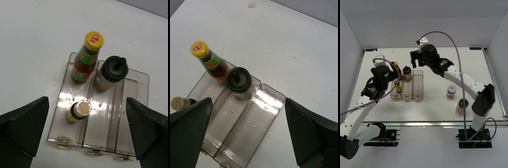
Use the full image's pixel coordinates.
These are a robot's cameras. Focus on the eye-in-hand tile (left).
what's the forward distance to the slim red sauce bottle seen at x=85, y=61 from the fingertips along the gripper's pointing direction
(in centimeters) 13.6 cm
For the black-lidded shaker seen at x=112, y=72, what's the left/right correction for the gripper (centimeters)? Right by 5.2 cm
What's the sideways correction so the jaws line up with the tiny yellow-capped bottle seen at x=78, y=111 (centimeters)? Left by 1.7 cm
gripper pushed 8 cm where it points... still short of the black-lidded shaker seen at x=112, y=72? Yes
If the hand keeps moving straight where it points, how far until the fingertips are level with the tiny yellow-capped bottle seen at x=78, y=111 (centimeters)? 3.3 cm
